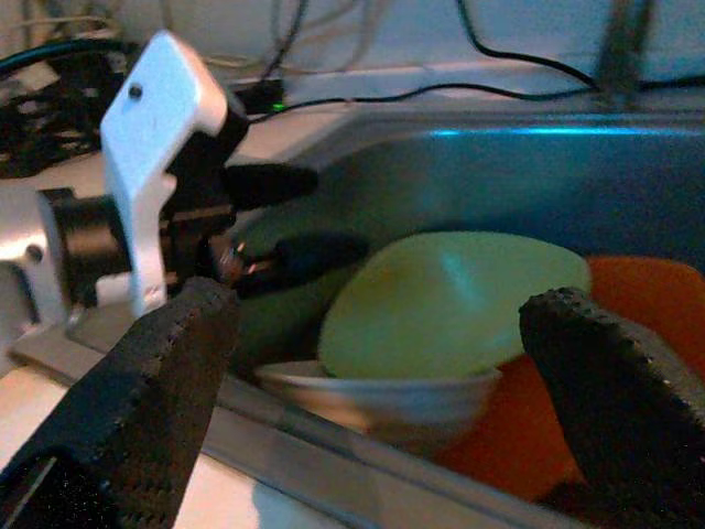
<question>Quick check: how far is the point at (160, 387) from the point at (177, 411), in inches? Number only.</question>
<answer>0.3</answer>
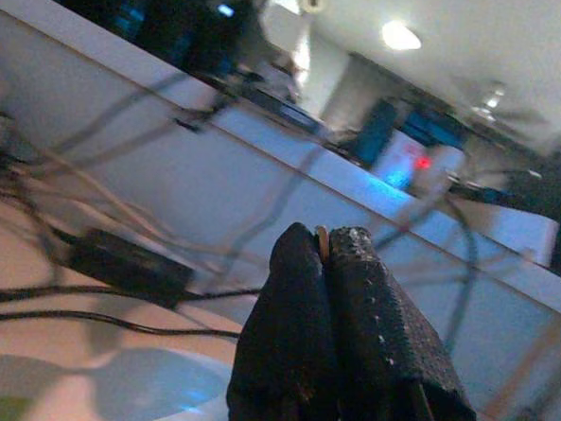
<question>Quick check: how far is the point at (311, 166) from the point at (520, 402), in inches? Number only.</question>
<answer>14.4</answer>
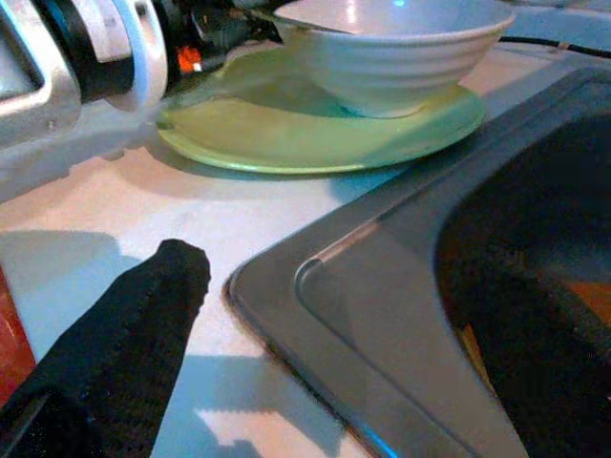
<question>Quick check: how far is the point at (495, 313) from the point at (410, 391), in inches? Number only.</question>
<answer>2.3</answer>
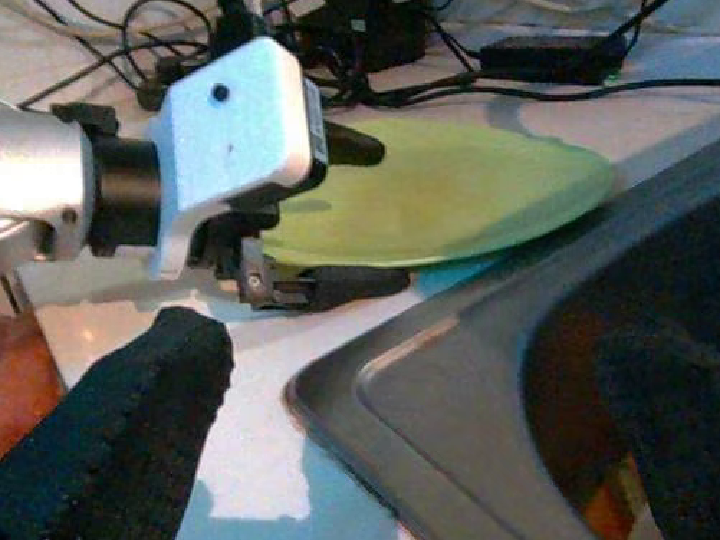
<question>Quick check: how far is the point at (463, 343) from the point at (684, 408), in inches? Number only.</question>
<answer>6.3</answer>
